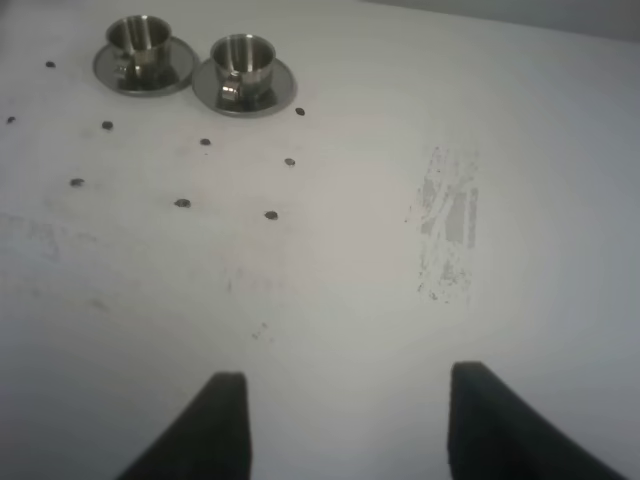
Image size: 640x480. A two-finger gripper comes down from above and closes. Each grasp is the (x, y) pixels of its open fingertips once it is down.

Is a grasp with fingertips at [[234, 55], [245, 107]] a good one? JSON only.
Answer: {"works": true}

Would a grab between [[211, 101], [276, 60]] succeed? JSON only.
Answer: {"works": true}

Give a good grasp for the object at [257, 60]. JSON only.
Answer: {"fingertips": [[200, 79], [285, 80]]}

